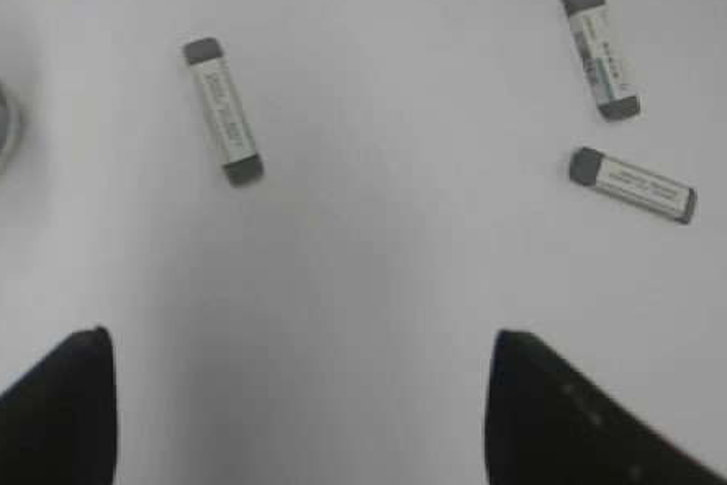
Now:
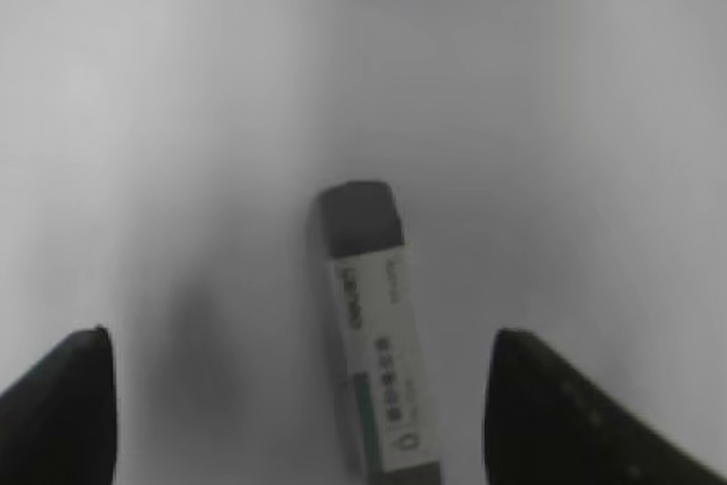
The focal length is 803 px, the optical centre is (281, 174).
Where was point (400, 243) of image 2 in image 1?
[603, 3]
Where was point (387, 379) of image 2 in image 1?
[610, 60]
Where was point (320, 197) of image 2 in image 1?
out of view
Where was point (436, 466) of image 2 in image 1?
[635, 97]
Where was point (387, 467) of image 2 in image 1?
[616, 98]
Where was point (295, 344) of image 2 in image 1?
[562, 58]
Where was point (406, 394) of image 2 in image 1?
[619, 66]
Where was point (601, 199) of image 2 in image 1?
out of view
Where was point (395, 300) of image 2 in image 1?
[607, 27]
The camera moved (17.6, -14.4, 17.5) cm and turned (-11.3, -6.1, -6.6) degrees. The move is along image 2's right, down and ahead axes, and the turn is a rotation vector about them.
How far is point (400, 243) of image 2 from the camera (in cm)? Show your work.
Same point in image 1: (603, 3)
Lens distortion: small
Corrected for the turn = (603, 3) rotated by (11.3, 6.1, 6.6) degrees = (761, -137)
Parallax in y = -137 - 243 = -380 px
Pixels from centre = -137 - 174 = -311 px
Depth = (focal length * move down - pixels from centre * move ahead) / parallax = (803 * (-14.4) - (-311) * 17.5) / (-380) = (-11563.2 - (-5442.5)) / (-380) = -6120.7 / (-380) = 16.1 cm
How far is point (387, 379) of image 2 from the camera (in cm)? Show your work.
Same point in image 1: (610, 60)
Lens distortion: small
Corrected for the turn = (610, 60) rotated by (11.3, 6.1, 6.6) degrees = (755, -70)
Parallax in y = -70 - 379 = -449 px
Pixels from centre = -70 - 174 = -244 px
Depth = (focal length * move down - pixels from centre * move ahead) / parallax = (803 * (-14.4) - (-244) * 17.5) / (-449) = (-11563.2 - (-4270)) / (-449) = -7293.2 / (-449) = 16.2 cm
